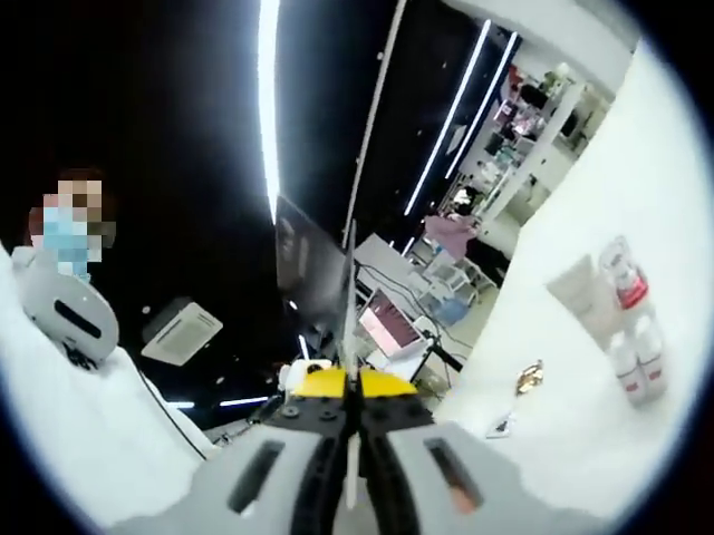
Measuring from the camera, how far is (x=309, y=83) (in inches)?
65.74

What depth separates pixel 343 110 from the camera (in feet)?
7.252

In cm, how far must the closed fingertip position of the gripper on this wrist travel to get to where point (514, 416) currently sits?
34.6

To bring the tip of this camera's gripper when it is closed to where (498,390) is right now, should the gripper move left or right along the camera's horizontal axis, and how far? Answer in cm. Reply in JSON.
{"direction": "right", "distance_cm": 28.3}

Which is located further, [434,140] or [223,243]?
[434,140]

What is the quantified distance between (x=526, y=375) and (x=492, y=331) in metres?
0.304

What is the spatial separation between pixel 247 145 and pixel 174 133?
69.9 cm

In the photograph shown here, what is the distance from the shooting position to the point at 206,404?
3553 mm

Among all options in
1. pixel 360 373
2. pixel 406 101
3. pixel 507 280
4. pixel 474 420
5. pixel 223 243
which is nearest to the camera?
pixel 360 373

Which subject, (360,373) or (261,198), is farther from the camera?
(261,198)

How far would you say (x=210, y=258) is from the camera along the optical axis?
2.196 meters

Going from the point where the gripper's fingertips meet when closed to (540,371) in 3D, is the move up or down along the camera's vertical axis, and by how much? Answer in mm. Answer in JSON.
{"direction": "down", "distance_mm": 131}

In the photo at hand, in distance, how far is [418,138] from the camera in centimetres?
383.7

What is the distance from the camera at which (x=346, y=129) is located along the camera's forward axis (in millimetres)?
2470

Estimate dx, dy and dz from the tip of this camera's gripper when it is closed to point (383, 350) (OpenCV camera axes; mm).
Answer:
(108, 303, 822)

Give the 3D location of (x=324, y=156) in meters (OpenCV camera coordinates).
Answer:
(-0.373, -1.318, 2.568)

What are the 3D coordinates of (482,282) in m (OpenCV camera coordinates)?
(1.969, 0.248, 3.241)

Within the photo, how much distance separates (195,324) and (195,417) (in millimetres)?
3233

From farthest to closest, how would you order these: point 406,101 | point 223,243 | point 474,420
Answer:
point 406,101 → point 223,243 → point 474,420

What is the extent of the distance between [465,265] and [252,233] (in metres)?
3.019

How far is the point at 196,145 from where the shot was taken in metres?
1.339

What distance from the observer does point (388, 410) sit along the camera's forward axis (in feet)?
0.241

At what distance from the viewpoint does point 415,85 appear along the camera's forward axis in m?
2.702

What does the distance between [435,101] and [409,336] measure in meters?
4.344

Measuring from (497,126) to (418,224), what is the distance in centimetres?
301.1

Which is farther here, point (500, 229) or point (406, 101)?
point (406, 101)

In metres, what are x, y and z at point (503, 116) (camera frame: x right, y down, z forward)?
(2.917, -2.956, 3.188)
